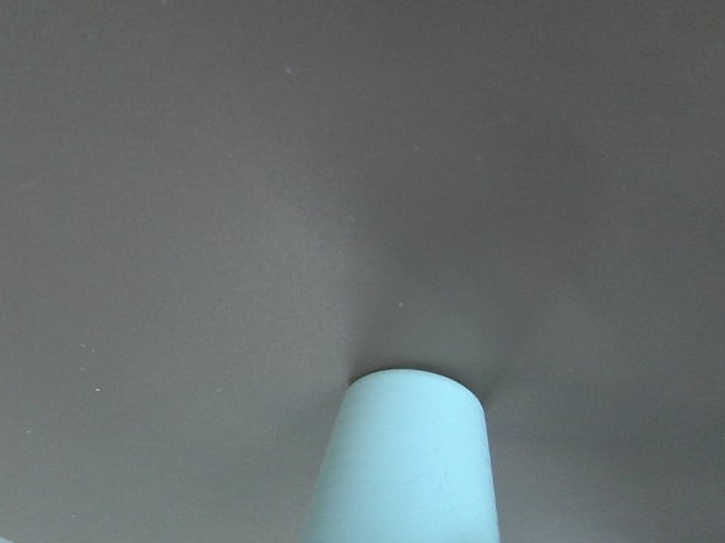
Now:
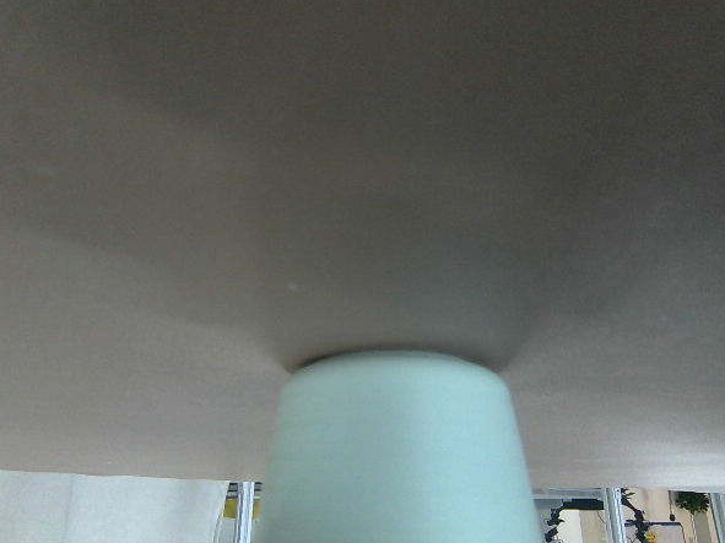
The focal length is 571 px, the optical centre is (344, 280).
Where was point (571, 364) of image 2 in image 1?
[518, 411]
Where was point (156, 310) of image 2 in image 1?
[317, 308]
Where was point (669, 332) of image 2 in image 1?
[574, 386]
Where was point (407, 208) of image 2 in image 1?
[475, 268]
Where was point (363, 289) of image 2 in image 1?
[433, 314]
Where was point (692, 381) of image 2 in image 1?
[587, 449]
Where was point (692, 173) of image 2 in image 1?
[583, 274]
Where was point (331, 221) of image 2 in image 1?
[442, 267]
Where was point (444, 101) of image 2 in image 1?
[506, 225]
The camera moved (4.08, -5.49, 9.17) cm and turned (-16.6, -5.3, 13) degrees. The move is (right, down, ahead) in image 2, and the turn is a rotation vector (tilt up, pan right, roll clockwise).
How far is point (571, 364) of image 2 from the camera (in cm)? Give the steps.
In image 1: (518, 411)
Lens distortion: small
Corrected for the turn = (518, 411) rotated by (16.6, 5.3, -13) degrees = (581, 197)
Shift in y = 197 − 364 = -167 px
Pixels from centre = 197 − 280 = -83 px
Depth = (focal length × move down − pixels from centre × move ahead) ÷ shift = (571 × (-5.49) − (-83) × 9.17) ÷ (-167) = (-3134.79 − (-761.11)) ÷ (-167) = -2373.68 ÷ (-167) = 14.2 cm
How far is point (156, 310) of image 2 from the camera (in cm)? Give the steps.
In image 1: (317, 308)
Lens distortion: small
Corrected for the turn = (317, 308) rotated by (16.6, 5.3, -13) degrees = (358, 141)
Shift in x = 358 − 156 = 202 px
Pixels from centre = 358 − 344 = 14 px
Depth = (focal length × move right − pixels from centre × move ahead) ÷ shift = (571 × 4.08 − 14 × 9.17) ÷ 202 = (2329.68 − 128.38) ÷ 202 = 2201.3 ÷ 202 = 10.9 cm
